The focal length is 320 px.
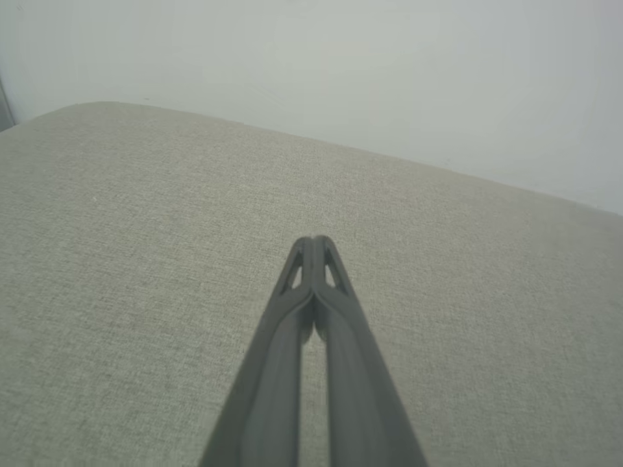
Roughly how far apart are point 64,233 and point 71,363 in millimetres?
110

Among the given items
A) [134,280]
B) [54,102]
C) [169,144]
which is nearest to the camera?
[134,280]

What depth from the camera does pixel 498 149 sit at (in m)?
0.62

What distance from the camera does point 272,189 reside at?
1.067 feet

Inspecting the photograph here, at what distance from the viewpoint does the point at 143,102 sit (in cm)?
66.9

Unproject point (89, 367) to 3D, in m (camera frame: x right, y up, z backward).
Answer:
(-0.122, -0.074, -0.177)

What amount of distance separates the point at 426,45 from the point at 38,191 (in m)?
0.59

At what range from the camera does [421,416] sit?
0.18 meters

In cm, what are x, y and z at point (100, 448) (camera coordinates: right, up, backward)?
(-10.2, -10.4, -15.5)

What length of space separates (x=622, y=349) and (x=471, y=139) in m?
0.48

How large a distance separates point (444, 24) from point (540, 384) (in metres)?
0.56

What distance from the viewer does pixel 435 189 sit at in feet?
1.28

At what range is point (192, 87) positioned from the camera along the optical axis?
0.64 m

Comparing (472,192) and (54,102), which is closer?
(472,192)

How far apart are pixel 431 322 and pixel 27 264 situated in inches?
11.20

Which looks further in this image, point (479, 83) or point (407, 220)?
point (479, 83)

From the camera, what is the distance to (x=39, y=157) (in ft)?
1.04

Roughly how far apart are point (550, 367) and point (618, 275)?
18.5 centimetres

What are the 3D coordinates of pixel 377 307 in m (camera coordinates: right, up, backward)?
(0.049, -0.054, -0.232)

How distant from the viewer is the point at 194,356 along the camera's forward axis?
0.624ft

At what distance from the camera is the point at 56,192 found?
27.5 centimetres

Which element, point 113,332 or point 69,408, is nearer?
point 69,408

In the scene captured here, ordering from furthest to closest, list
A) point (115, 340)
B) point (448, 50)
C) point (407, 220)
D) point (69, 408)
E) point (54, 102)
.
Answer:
point (54, 102), point (448, 50), point (407, 220), point (115, 340), point (69, 408)
